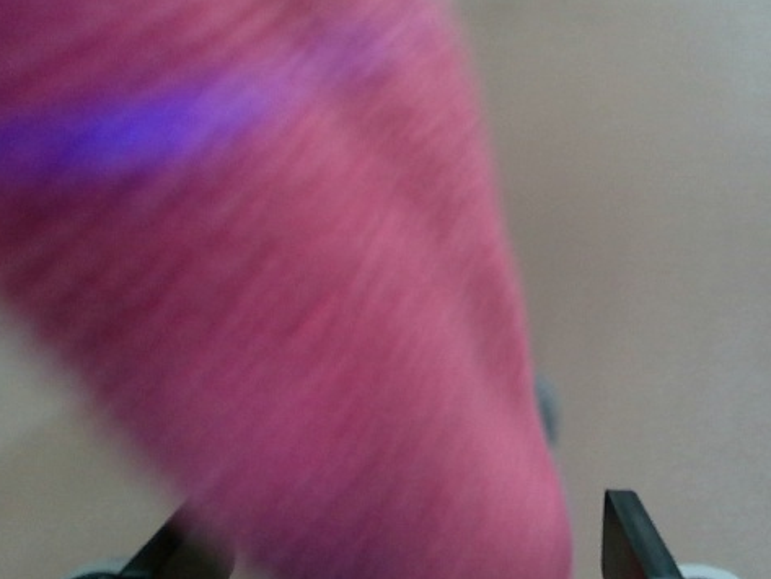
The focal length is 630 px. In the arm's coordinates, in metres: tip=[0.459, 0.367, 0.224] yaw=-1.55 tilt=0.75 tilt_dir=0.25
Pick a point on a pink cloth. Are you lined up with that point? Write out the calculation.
Pink cloth: at (217, 176)
Going straight down, the gripper lands at: (423, 503)
Gap right in the image ≈ -0.006 m
Gap up in the image ≈ 0.024 m
Image right, in the arm's axes = (cos(yaw), sin(yaw)) = (cos(-1.55), sin(-1.55)) = (0.021, -1.000)
Image up, in the arm's axes = (-sin(yaw), cos(yaw)) = (1.000, 0.021)
Move = gap right × image right + gap up × image up = -0.006 × (0.021, -1.000) + 0.024 × (1.000, 0.021) = (0.024, 0.007) m
New position = tip + move = (0.459, 0.367) + (0.024, 0.007) = (0.483, 0.374) m
Distance to move = √(0.024² + 0.007²) = 0.025 m
Lined up (within 0.02 m)? 0.025 ≥ 0.02, so no
